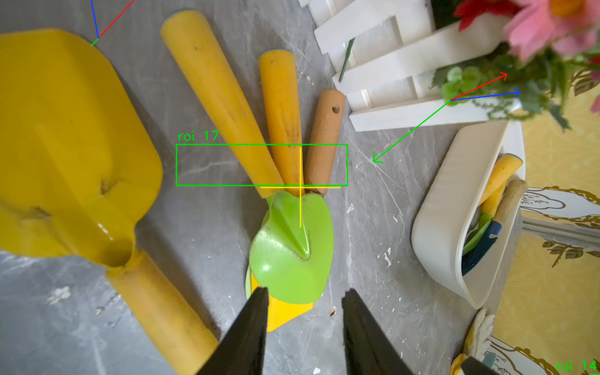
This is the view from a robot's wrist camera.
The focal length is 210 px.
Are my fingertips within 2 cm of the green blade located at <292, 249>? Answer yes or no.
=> no
